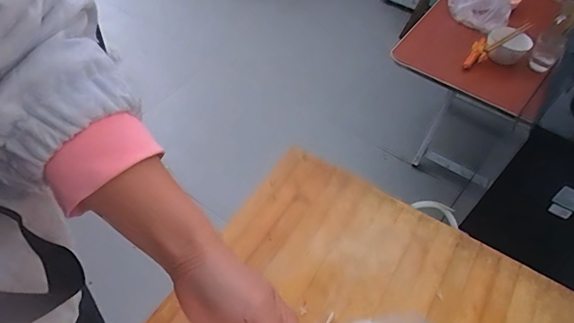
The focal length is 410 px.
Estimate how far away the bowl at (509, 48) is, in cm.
121.7
